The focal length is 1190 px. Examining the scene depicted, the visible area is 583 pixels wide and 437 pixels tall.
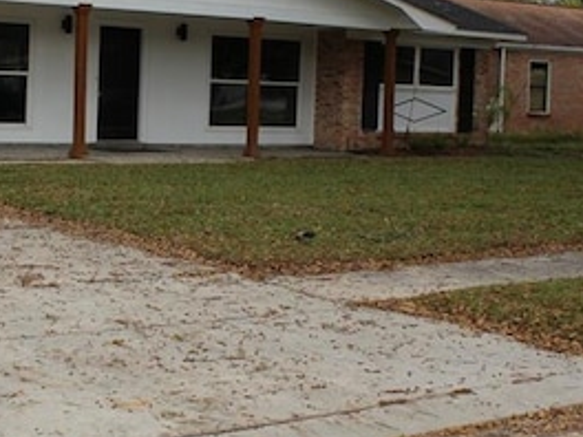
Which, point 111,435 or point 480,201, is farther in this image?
point 480,201

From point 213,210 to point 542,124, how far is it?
70.0 feet

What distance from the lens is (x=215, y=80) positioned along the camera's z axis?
69.7 feet

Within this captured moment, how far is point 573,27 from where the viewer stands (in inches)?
1332

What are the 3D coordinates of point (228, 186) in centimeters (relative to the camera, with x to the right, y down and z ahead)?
(-77, -39, 1447)

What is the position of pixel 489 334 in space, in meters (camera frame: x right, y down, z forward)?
(1.26, 0.74, 7.83)

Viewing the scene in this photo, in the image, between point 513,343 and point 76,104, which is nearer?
point 513,343

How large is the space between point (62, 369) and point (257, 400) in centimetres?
106

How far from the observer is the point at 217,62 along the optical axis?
69.7ft

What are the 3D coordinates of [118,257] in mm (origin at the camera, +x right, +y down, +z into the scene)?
(-1421, 319, 9681)

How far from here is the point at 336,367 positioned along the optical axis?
22.1 ft

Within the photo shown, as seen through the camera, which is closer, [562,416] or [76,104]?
[562,416]

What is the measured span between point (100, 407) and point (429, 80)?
1929 cm

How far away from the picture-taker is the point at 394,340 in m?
7.45

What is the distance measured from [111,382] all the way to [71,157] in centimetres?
1166

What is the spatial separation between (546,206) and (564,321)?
6.11 meters

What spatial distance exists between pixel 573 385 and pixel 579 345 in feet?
3.01

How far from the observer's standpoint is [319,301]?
843cm

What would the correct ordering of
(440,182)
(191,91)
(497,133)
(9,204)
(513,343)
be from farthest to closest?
(497,133) > (191,91) > (440,182) > (9,204) > (513,343)

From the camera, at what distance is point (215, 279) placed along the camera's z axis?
8.98 m

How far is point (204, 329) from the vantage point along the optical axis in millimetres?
7350

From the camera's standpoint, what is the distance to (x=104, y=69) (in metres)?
20.0

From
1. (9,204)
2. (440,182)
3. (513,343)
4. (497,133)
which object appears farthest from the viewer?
(497,133)
